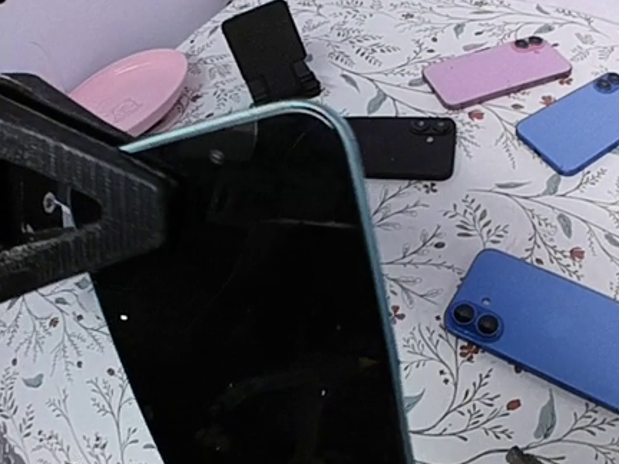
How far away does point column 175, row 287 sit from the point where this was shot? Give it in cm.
11 centimetres
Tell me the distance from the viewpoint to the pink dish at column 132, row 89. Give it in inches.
23 inches
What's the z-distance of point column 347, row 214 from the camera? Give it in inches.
4 inches
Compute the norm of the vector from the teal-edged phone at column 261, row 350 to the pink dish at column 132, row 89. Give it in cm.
57 centimetres
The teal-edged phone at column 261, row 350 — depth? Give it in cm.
11 centimetres
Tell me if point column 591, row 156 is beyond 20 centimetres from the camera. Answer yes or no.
Yes
